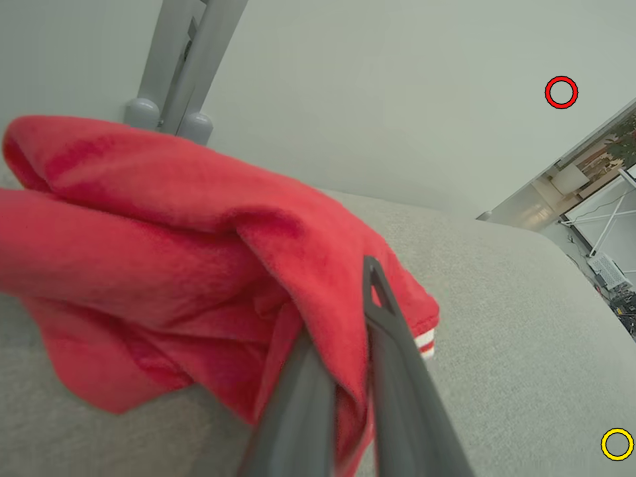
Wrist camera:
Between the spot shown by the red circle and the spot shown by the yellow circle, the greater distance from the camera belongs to the spot shown by the red circle.
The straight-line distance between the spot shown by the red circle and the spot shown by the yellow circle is 27.3 inches.
